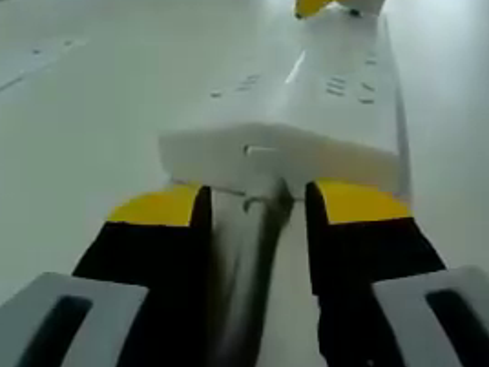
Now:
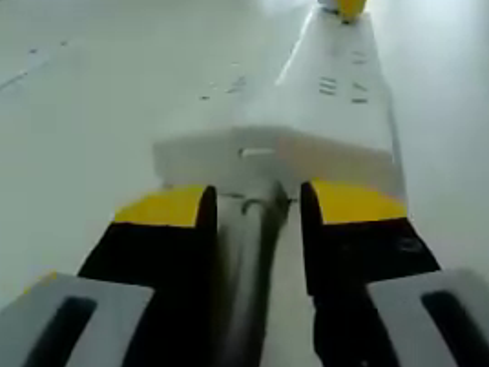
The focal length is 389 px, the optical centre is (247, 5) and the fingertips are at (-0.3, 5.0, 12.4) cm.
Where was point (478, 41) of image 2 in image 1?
[483, 40]
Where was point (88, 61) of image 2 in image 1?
[93, 60]
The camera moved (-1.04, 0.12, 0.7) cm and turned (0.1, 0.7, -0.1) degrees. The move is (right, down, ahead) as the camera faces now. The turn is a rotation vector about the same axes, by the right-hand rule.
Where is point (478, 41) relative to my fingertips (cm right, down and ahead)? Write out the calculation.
Same point in image 1: (483, 40)
Lens distortion: too large to triangulate
Estimated depth ≈ 28.8 cm
Right of the camera ≈ 19.7 cm
Down from the camera ≈ 3.0 cm
Offset = (right, down, depth) - fingertips = (19.7, 3.0, 28.8) - (-0.3, 5.0, 12.4) = (20.0, -2.0, 16.4) cm
Between the fingers? no
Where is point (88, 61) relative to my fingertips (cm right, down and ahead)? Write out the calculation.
Same point in image 1: (93, 60)
Lens distortion: too large to triangulate
Estimated depth ≈ 32.8 cm
Right of the camera ≈ -14.4 cm
Down from the camera ≈ 5.0 cm
Offset = (right, down, depth) - fingertips = (-14.4, 5.0, 32.8) - (-0.3, 5.0, 12.4) = (-14.1, 0.0, 20.4) cm
Between the fingers? no
